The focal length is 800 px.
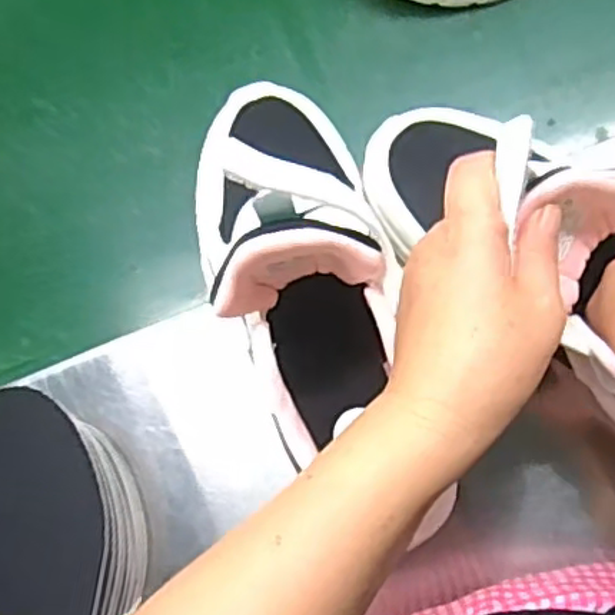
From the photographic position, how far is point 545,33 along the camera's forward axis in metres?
0.489

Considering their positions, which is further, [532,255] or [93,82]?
[93,82]

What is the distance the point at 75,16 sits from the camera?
522 mm

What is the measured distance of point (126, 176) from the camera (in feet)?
1.645

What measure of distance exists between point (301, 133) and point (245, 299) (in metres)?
0.114

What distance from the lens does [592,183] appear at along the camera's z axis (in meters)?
0.314

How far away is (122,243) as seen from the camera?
1.627 feet

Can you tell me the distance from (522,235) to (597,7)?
0.838ft

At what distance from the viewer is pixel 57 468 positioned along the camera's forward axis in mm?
394

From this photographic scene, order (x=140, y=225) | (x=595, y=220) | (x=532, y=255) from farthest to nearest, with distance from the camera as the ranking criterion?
(x=140, y=225)
(x=595, y=220)
(x=532, y=255)

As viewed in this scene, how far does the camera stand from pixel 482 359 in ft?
0.914

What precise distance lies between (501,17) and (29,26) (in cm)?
29.2

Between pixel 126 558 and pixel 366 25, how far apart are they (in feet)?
1.113

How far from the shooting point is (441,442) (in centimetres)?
27.4

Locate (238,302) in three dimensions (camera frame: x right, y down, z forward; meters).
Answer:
(-0.027, -0.002, 0.334)

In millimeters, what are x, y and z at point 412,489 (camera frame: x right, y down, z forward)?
(37, 63, 271)

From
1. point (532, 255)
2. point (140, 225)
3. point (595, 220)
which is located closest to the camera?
point (532, 255)

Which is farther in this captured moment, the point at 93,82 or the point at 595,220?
the point at 93,82

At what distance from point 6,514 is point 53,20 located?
1.001ft

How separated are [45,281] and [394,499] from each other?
300mm

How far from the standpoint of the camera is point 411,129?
40.7cm

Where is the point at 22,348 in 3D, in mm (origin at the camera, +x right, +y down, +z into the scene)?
(-167, 25, 492)
